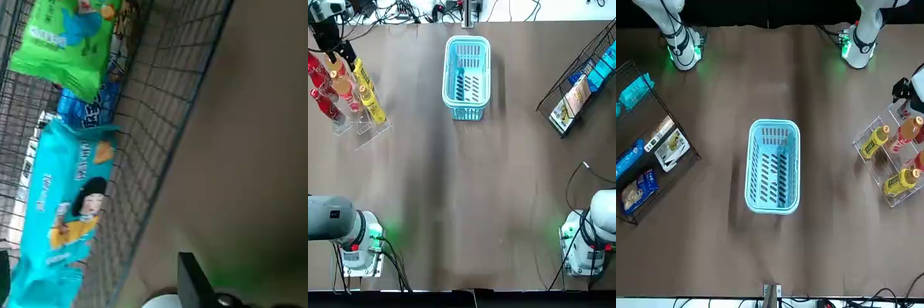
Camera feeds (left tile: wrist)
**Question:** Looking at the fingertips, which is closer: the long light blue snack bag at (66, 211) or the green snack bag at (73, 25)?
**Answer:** the long light blue snack bag

